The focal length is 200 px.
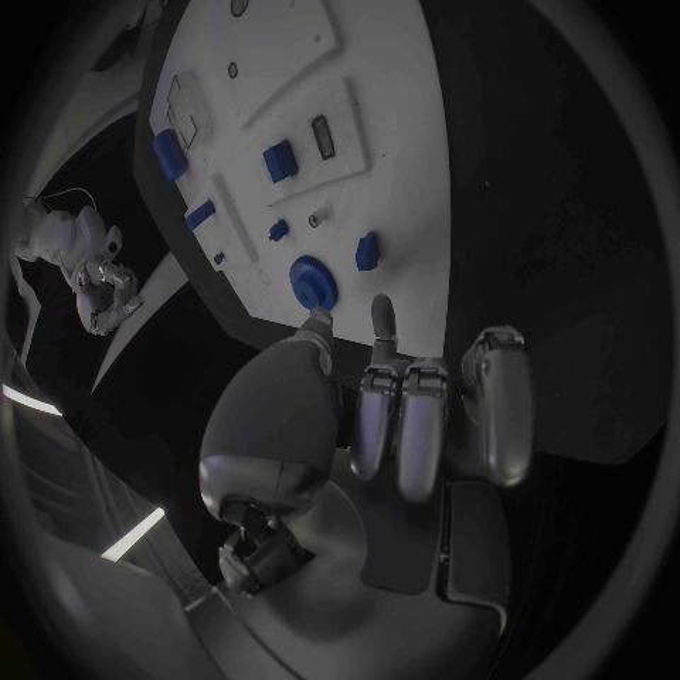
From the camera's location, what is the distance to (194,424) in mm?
1324

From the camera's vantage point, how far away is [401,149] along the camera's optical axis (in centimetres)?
9.4

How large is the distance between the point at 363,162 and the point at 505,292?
130 mm

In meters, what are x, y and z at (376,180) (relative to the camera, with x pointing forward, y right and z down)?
(0.116, 0.023, -0.089)

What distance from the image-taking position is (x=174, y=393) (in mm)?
1130

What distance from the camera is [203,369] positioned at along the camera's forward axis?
4.670 ft

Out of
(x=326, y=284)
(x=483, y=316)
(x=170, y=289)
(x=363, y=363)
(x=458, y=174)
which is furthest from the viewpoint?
(x=170, y=289)

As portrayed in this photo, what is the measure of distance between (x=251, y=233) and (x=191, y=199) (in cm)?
14.9

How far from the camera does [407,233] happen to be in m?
0.132

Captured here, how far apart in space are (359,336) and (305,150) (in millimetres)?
182

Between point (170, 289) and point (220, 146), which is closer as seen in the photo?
point (220, 146)

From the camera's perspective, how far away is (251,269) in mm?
280

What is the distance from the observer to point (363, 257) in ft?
0.448

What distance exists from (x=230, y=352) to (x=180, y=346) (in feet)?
1.465

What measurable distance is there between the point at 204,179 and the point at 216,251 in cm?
10.1

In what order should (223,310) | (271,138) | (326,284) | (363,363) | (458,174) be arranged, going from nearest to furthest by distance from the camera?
(458,174), (271,138), (326,284), (363,363), (223,310)

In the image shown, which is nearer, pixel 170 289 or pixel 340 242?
pixel 340 242

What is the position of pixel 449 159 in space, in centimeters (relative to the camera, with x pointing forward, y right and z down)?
(8.7, 6.4, -8.8)

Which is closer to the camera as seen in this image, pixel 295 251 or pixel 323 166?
pixel 323 166

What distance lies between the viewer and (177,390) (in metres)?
1.169

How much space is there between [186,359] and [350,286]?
1703mm

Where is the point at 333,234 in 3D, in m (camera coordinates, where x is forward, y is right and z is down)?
(0.167, -0.009, -0.078)

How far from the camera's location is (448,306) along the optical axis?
158mm
